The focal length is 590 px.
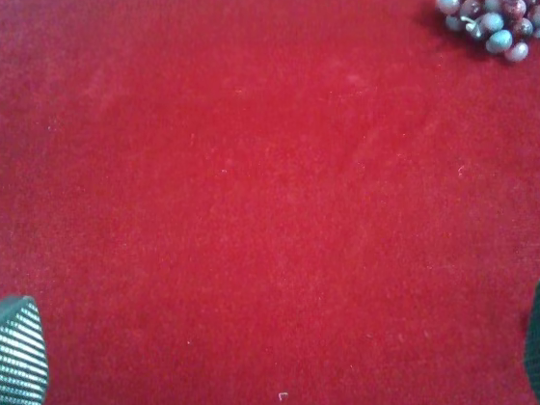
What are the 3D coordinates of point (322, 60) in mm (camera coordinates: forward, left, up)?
(511, -46, 124)

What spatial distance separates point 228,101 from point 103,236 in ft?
0.498

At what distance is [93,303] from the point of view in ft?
1.252

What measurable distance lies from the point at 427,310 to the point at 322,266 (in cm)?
7.4

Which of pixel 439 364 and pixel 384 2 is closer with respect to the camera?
pixel 439 364

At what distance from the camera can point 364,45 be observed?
522 millimetres

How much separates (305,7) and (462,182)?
22.6cm

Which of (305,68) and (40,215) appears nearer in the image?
(40,215)

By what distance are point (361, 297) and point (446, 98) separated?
0.655ft

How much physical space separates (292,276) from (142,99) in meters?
0.196

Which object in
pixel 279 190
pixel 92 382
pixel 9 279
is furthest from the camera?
pixel 279 190

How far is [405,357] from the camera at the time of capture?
1.214 ft

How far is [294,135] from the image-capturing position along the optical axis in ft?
1.522

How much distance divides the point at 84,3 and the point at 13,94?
11.9cm

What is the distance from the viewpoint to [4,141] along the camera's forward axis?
1.475 ft

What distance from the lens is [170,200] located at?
1.399ft

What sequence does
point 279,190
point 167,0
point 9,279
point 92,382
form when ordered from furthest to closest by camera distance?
point 167,0, point 279,190, point 9,279, point 92,382

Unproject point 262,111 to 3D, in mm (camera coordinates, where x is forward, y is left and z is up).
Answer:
(476, 6, 74)

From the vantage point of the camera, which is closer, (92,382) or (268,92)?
(92,382)

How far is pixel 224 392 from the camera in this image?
354mm

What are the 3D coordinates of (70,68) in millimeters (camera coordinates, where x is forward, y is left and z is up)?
(493, 166, 112)

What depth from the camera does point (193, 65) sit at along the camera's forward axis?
50.1 cm

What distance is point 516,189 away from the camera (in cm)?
44.4
